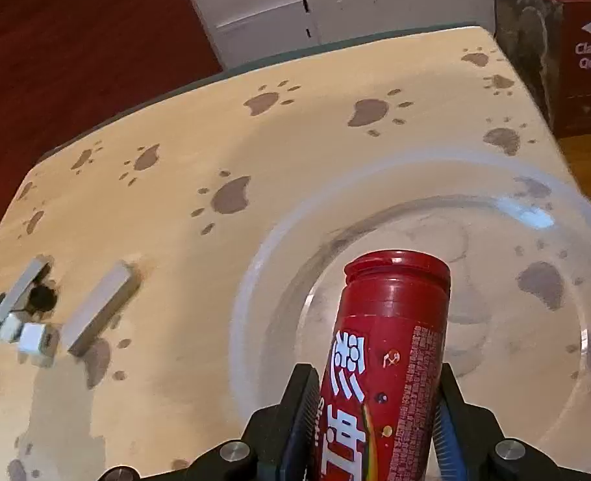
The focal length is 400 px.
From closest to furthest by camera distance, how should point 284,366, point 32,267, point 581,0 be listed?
point 284,366, point 32,267, point 581,0

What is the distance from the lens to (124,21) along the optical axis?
3.292ft

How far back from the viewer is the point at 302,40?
1.58 m

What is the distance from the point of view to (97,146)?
0.53m

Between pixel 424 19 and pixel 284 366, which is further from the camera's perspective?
pixel 424 19

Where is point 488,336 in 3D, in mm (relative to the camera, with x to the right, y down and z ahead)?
(104, 52, 196)

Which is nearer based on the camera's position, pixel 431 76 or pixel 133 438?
pixel 133 438

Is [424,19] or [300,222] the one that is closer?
[300,222]

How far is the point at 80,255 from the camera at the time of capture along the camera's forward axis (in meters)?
0.38

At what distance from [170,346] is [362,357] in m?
0.21

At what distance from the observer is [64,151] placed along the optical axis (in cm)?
59.0

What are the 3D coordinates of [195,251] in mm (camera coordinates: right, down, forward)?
(-81, 8, 317)

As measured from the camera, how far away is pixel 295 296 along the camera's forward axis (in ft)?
0.85

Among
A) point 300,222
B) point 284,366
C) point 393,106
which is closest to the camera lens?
point 284,366

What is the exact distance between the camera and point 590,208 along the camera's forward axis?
182 millimetres

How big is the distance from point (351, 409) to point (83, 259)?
0.37m

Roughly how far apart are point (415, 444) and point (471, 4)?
5.658ft

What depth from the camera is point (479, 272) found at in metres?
0.22

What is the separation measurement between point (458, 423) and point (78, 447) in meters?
0.29

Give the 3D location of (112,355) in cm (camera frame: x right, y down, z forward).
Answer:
(-15.0, 8.6, 28.7)

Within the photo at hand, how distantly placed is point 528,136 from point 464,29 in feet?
0.72

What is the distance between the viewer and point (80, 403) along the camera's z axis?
0.27 meters
